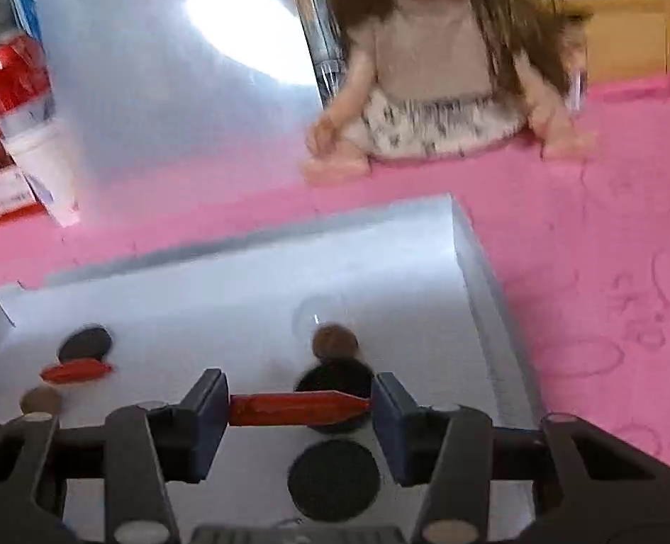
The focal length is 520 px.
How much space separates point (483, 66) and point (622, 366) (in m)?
0.246

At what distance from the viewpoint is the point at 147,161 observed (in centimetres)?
41.5

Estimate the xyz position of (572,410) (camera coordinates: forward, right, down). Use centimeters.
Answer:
(19.3, 9.6, 5.6)

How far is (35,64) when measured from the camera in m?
0.375

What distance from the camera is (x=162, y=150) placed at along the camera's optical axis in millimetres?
413

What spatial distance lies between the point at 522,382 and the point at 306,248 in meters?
0.147

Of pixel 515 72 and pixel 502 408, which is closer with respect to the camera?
pixel 502 408

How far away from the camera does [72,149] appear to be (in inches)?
16.17

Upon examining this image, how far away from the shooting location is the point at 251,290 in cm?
29.0

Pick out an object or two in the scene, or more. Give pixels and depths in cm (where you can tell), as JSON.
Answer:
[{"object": "flat black disc", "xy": [335, 477], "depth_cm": 18.4}, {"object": "red crayon-like stick", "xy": [301, 407]}, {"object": "black cap", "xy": [332, 377], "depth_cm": 21.9}, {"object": "brown nut", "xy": [335, 338], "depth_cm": 23.3}]

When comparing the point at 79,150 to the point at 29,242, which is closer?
the point at 79,150

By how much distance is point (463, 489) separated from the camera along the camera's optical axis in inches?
2.71

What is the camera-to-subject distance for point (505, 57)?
34.7cm

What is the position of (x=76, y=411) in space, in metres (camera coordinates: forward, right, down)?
(0.241, -0.130, 0.073)

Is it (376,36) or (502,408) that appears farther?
(376,36)

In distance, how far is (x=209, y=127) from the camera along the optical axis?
41.0 centimetres

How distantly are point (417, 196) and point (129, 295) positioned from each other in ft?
0.643

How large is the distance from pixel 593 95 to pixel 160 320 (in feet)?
1.319
